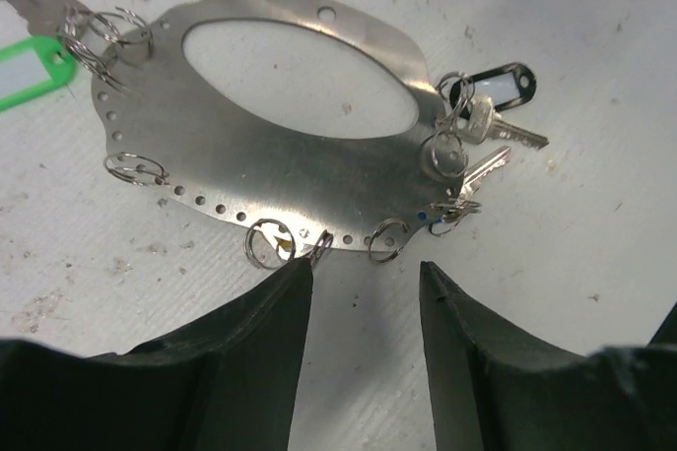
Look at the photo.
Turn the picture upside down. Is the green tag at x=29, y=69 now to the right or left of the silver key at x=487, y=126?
Right
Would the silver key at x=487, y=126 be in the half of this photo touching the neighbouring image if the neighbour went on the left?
No
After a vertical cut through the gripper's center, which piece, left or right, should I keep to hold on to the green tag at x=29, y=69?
Left
